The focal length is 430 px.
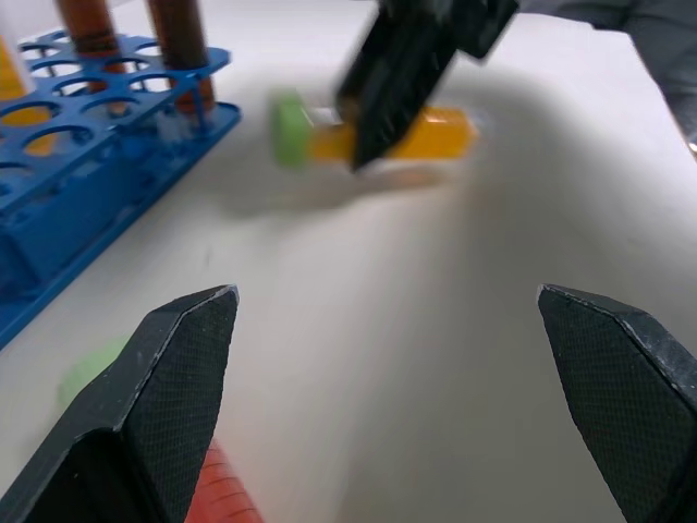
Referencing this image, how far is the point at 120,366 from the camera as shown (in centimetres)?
6.3

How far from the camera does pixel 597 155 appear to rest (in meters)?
0.28

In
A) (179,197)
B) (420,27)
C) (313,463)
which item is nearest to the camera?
(313,463)

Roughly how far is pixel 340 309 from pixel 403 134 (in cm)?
9.6

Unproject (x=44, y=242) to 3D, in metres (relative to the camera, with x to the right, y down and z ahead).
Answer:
(-0.120, -0.009, 0.170)

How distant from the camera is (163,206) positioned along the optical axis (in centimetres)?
22.8

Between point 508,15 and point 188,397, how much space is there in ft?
0.65

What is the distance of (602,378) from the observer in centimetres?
7.6

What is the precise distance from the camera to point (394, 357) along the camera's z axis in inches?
6.21

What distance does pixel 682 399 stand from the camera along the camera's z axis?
60 mm

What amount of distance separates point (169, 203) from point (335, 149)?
9.3cm

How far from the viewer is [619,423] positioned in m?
0.07

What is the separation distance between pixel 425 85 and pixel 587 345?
0.502 ft

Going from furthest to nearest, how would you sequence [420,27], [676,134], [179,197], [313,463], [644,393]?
[676,134], [179,197], [420,27], [313,463], [644,393]

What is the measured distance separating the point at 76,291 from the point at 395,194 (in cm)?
15.8

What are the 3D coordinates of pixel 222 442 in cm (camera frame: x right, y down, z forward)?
(-3.9, 5.5, 13.3)

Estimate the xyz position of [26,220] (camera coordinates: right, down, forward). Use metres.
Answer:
(-0.121, -0.016, 0.162)

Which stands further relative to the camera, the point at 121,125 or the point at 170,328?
the point at 121,125

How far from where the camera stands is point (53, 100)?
0.21 metres

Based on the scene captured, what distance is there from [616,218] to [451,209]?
0.09m

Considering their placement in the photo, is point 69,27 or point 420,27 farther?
point 69,27

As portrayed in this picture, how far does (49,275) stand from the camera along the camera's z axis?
0.17 metres

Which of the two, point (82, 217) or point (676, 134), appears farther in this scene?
point (676, 134)
